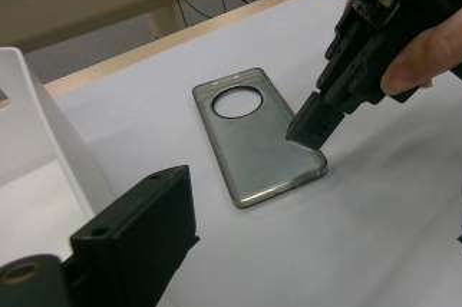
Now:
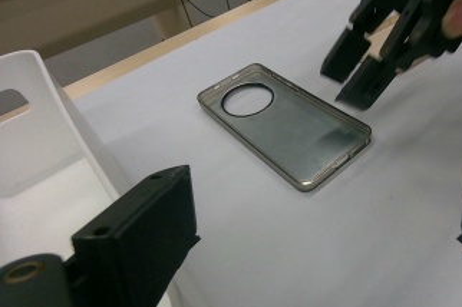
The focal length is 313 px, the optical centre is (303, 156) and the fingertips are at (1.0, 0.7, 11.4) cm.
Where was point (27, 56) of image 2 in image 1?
[8, 53]
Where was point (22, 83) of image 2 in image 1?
[3, 79]
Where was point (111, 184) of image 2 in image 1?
[80, 188]
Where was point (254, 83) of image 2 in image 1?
[250, 87]
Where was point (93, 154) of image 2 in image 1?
[66, 156]
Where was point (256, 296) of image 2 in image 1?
[226, 300]
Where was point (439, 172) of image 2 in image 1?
[405, 191]
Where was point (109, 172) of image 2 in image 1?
[82, 175]
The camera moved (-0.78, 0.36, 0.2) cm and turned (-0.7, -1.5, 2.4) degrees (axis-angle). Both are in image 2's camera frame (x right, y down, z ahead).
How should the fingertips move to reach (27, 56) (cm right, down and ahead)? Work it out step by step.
Match in image 1: (8, 53)
Lens distortion: small
Corrected for the turn = (8, 53) rotated by (0.7, 1.5, -2.4) degrees = (18, 63)
Disparity in x = 18 - 27 = -9 px, too small to triangulate
Estimated depth: about 23.0 cm
Right of the camera: about -20.5 cm
Down from the camera: about -7.5 cm
Offset = (right, down, depth) - fingertips = (-20.5, -7.5, 23.0) - (1.0, 0.7, 11.4) = (-21.5, -8.2, 11.6) cm
Between the fingers? no
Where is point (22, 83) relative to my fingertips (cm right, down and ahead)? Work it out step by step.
Match in image 1: (3, 79)
Lens distortion: small
Corrected for the turn = (3, 79) rotated by (0.7, 1.5, -2.4) degrees = (15, 89)
Disparity in x = 15 - 22 = -7 px, too small to triangulate
Estimated depth: about 23.3 cm
Right of the camera: about -21.2 cm
Down from the camera: about -5.5 cm
Offset = (right, down, depth) - fingertips = (-21.2, -5.5, 23.3) - (1.0, 0.7, 11.4) = (-22.2, -6.2, 11.9) cm
Between the fingers? no
